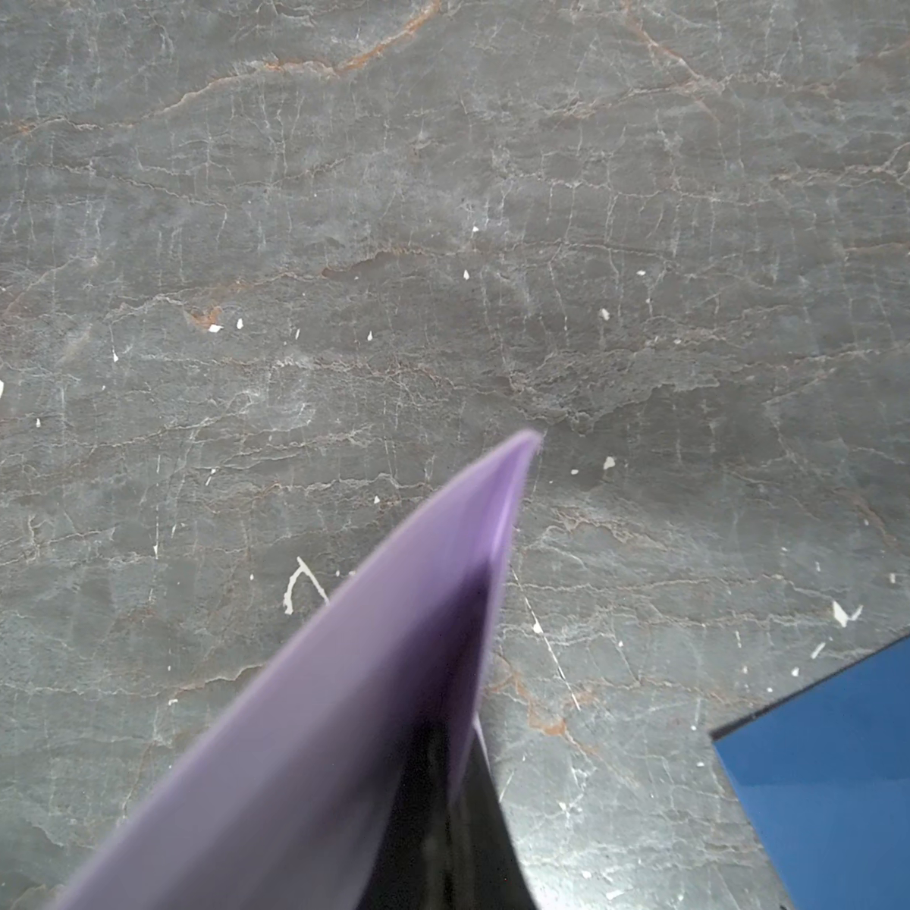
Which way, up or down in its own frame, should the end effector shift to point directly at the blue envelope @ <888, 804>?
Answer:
Down
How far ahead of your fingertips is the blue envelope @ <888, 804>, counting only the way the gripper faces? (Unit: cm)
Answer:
About 6.1 cm
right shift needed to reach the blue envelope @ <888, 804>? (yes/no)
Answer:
Yes
